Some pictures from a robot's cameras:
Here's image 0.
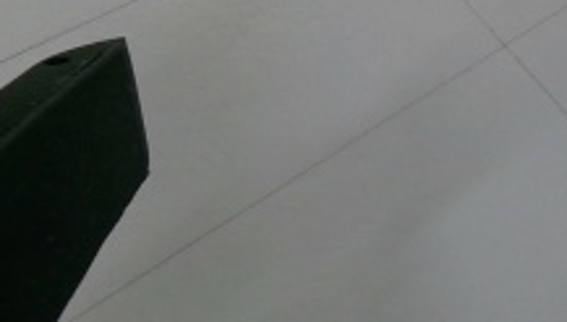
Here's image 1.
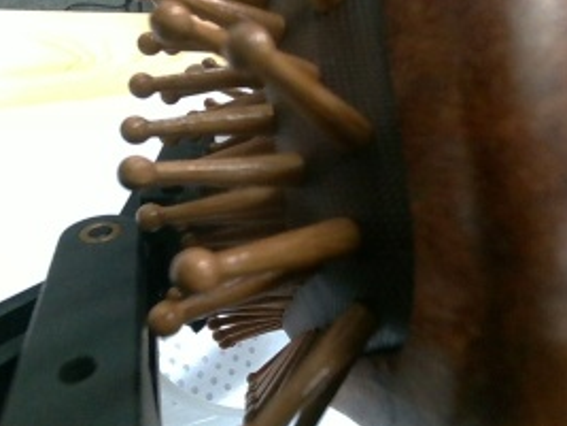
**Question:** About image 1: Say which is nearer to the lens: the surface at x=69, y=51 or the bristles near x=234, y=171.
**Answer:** the bristles near x=234, y=171

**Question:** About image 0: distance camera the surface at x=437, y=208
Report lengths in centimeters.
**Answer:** 19 cm

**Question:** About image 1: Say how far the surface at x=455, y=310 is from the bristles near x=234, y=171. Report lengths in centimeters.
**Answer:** 4 cm

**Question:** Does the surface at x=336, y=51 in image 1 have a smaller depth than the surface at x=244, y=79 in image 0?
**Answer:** yes

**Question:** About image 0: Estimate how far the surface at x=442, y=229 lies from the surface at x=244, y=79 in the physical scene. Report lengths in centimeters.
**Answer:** 9 cm

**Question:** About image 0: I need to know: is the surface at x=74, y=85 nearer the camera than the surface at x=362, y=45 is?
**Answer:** yes

